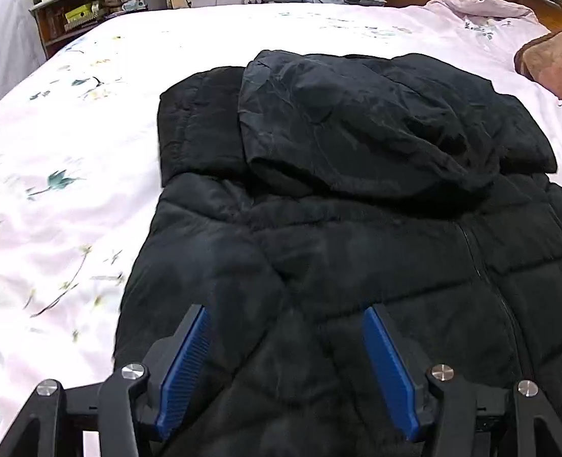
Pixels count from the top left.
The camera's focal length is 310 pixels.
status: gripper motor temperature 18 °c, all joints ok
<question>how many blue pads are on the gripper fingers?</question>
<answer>two blue pads</answer>
<question>Estimate how far from the lens the black quilted hooded jacket seen at (390,246) is. I need it in cm. Roughly is fine.</question>
<answer>20 cm</answer>
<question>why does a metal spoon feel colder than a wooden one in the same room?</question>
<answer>metal conducts heat away from your hand faster than wood does.</answer>
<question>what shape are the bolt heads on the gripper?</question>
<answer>the bolt heads are round.</answer>
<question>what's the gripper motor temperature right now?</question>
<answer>the gripper motor is at 18 °c.</answer>
<question>How far apart are the black quilted hooded jacket seen at (390,246) and point (45,254) in real space, point to point? I need it in cm. Roughly is fine.</question>
<answer>28 cm</answer>
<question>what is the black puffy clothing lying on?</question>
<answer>it's lying on a white sheet with a floral pattern.</answer>
